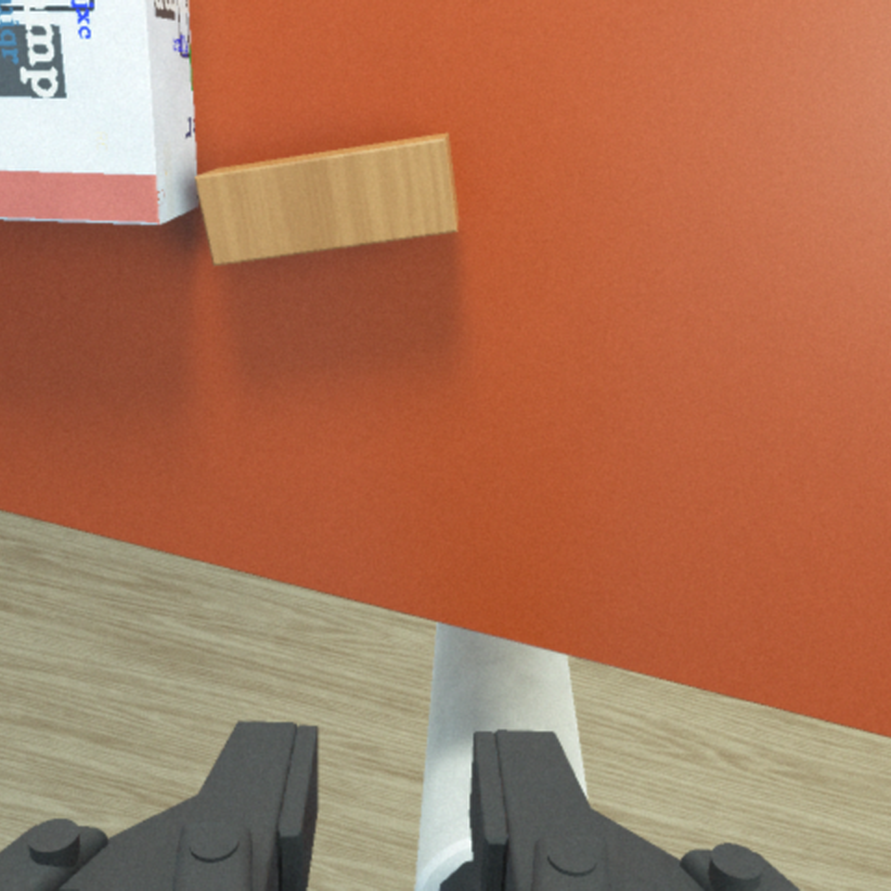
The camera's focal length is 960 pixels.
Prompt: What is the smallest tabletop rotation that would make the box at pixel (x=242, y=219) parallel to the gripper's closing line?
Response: 10°.

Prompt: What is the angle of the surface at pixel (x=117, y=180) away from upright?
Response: 90°.

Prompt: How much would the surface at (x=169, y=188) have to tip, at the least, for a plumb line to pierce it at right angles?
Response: 90°.

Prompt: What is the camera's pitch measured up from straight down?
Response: 21°.

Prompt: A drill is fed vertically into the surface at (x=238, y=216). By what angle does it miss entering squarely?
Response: 0°.

